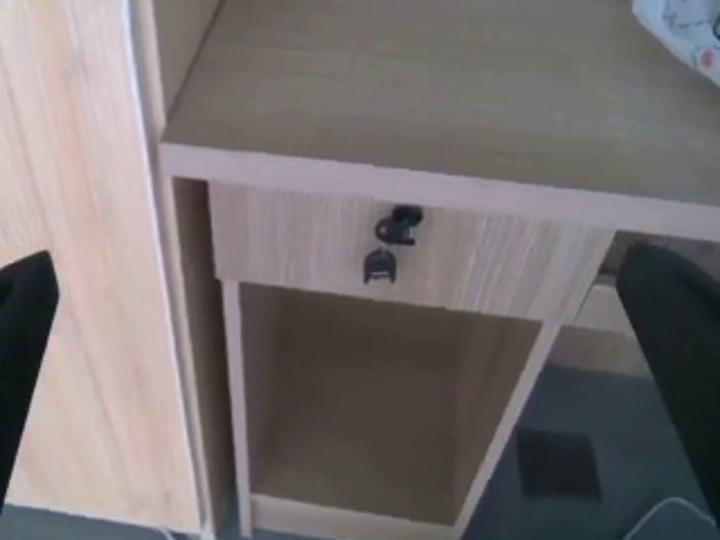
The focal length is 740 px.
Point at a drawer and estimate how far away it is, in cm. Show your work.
Position in the image: (487, 264)
Opposite edges: (211, 228), (593, 276)
Size in the image = sqrt((593 - 211)^2 + (276 - 228)^2) = 385 px
Real size ≈ 29.0 cm
Distance from the camera = focal length * real size / size in the image = 740 * 29.0 / 385 = 55.7 cm
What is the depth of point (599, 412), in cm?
117.0
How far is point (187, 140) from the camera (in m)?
0.503
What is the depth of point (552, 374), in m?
1.213
